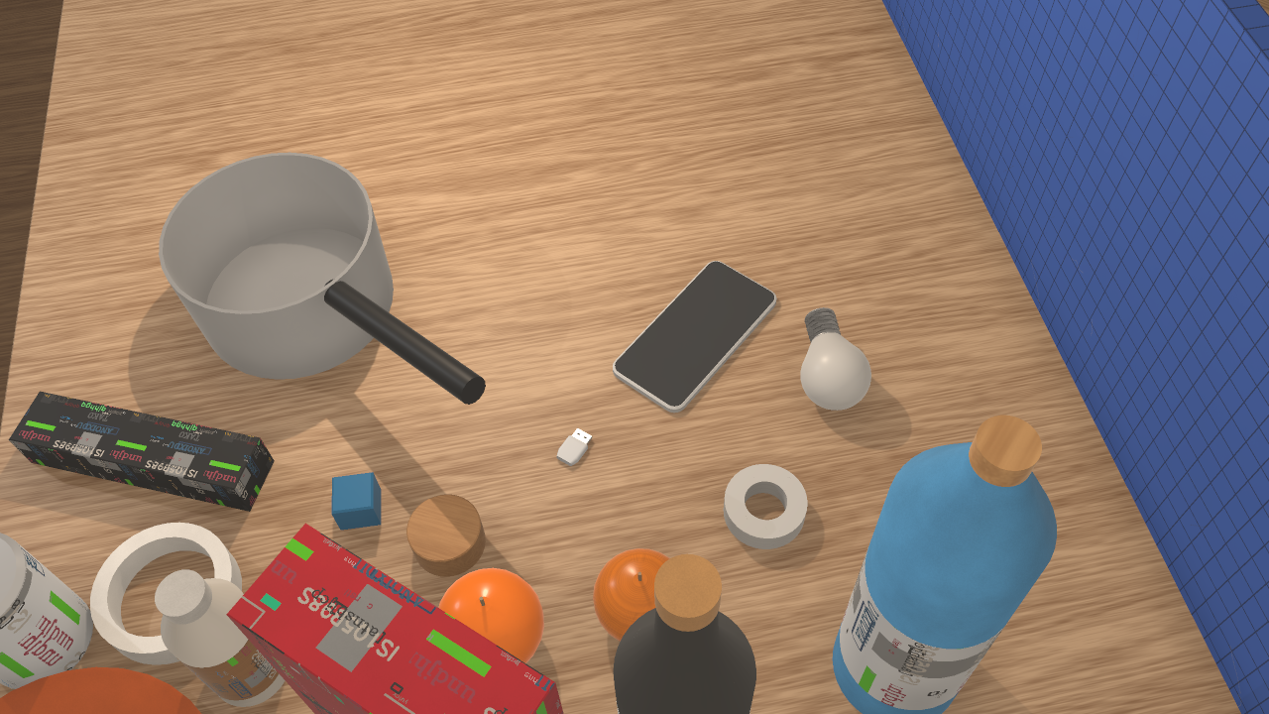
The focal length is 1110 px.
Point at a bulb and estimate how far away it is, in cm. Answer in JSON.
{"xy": [833, 364], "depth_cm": 85.3}
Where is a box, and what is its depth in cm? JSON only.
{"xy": [144, 450], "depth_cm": 84.3}
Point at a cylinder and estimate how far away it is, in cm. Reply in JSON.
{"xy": [446, 535], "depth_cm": 80.8}
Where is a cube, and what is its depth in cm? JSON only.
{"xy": [356, 501], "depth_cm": 82.2}
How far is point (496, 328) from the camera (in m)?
0.946
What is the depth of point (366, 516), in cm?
82.9
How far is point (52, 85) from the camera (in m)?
1.132
